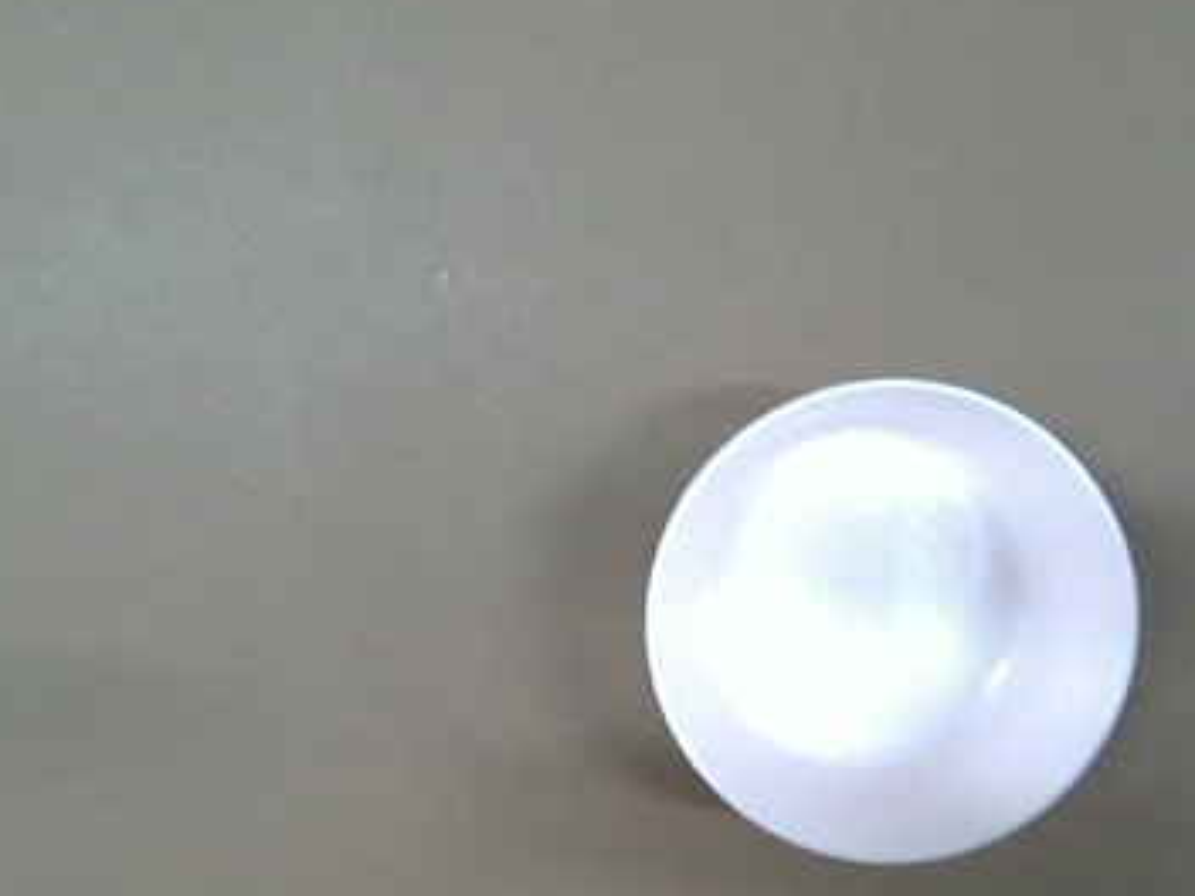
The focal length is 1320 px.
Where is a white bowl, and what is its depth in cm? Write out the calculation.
Location: (894, 599)
Opposite edges: (646, 621), (1135, 621)
Size in the image = 1135 - 646 = 489 px
Real size ~ 12.5 cm
Distance = focal length * real size / size in the image = 1320 * 12.5 / 489 = 33.7 cm
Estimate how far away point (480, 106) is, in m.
0.35
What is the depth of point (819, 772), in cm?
35.3
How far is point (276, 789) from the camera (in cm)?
37.2
